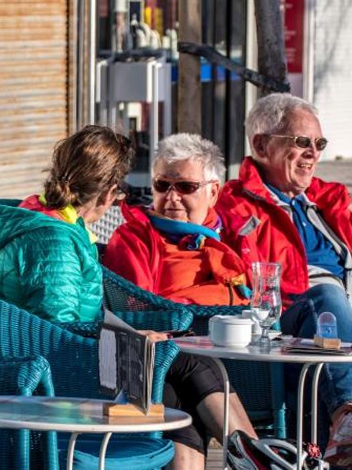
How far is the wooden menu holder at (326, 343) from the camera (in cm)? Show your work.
Opposite edges: (314, 341), (341, 344)
Real span ≈ 7.8 cm
Apparent span = √((341 − 314)² + (344 − 341)²) = 27 px
Focal length ≈ 2920 px
Distance from the camera = focal length × real span / apparent span = 2920 × 7.8 / 27 = 843.6 cm
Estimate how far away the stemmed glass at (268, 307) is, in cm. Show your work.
Opposite edges: (266, 261), (266, 343)
Real span ≈ 24.1 cm
Apparent span = 343 − 261 = 82 px
Distance from the camera = focal length × real span / apparent span = 2920 × 24.1 / 82 = 858.2 cm
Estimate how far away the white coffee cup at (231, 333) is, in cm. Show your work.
Opposite edges: (208, 331), (252, 331)
Real span ≈ 12.5 cm
Apparent span = 252 − 208 = 44 px
Distance from the camera = focal length × real span / apparent span = 2920 × 12.5 / 44 = 829.5 cm
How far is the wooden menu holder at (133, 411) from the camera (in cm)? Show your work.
Opposite edges: (103, 410), (164, 412)
Real span ≈ 13.1 cm
Apparent span = √((164 − 103)² + (412 − 410)²) = 61 px
Distance from the camera = focal length × real span / apparent span = 2920 × 13.1 / 61 = 627.1 cm
